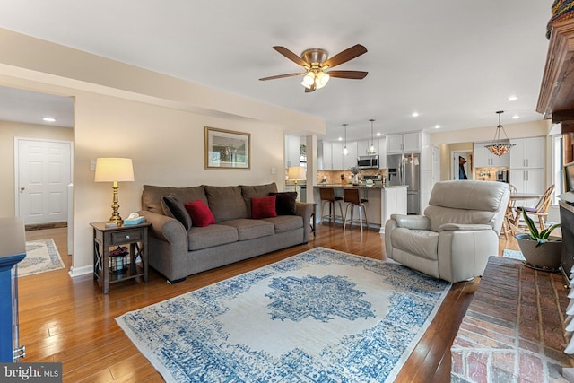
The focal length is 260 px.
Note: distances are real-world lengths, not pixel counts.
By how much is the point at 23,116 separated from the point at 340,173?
316 inches

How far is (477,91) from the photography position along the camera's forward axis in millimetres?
3822

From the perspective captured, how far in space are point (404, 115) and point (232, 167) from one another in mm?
3492

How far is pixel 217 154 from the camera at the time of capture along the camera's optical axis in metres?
4.34

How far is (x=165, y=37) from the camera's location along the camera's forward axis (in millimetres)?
2365

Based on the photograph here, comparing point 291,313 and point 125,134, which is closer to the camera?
point 291,313

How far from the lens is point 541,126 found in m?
5.77

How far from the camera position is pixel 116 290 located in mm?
2611

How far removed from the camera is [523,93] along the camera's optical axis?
3.92 meters

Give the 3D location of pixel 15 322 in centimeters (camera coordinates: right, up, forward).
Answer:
(-101, -49, 98)

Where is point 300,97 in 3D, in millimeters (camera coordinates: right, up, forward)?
(201, 1455, 4074)

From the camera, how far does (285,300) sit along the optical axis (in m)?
2.32

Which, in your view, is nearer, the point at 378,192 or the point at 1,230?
the point at 1,230

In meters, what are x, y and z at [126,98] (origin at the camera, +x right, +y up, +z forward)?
(-1.98, 1.15, 3.25)

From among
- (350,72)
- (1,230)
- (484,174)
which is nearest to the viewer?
(1,230)

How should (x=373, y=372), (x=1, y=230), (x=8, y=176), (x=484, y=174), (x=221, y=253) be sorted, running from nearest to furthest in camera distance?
(x=1, y=230) → (x=373, y=372) → (x=221, y=253) → (x=8, y=176) → (x=484, y=174)

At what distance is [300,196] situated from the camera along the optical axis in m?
7.08

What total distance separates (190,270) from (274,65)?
7.99ft

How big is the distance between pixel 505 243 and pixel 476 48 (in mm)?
3075

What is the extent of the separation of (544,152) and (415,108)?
355cm

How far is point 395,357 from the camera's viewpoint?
159 cm

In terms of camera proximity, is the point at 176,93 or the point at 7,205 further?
the point at 7,205

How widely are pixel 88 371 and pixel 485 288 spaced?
2.37 meters
